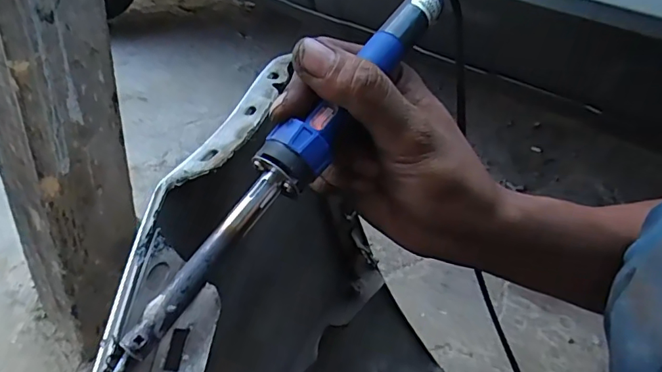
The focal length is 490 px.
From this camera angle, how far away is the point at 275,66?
0.334 m

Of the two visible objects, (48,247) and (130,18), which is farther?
(130,18)

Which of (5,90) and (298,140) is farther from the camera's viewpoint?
(5,90)

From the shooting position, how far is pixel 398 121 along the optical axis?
0.708 ft

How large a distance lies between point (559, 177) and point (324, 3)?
657 mm

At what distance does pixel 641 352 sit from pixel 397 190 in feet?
0.511

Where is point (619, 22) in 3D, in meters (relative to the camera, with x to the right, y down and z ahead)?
(0.331, -0.188, 0.574)

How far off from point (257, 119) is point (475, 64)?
1.805ft

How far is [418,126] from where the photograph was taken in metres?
0.224

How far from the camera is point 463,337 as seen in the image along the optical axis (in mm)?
726

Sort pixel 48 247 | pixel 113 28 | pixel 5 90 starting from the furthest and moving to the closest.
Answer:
pixel 113 28, pixel 48 247, pixel 5 90

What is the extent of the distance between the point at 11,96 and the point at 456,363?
24.39 inches

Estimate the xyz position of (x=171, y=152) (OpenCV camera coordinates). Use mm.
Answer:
(-307, -64, 932)

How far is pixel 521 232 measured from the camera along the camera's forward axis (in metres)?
0.264

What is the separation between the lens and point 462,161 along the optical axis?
0.236m

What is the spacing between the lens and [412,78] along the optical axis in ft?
0.824

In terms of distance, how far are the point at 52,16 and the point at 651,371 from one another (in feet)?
1.574

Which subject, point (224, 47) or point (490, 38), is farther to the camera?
point (224, 47)

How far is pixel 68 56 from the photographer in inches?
16.60

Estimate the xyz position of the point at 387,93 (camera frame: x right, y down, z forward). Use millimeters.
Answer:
(24, -40, 213)

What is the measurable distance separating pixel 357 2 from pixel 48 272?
1.960 feet

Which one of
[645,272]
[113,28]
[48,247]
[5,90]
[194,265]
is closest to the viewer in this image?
[194,265]

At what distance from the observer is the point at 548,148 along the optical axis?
1186 mm
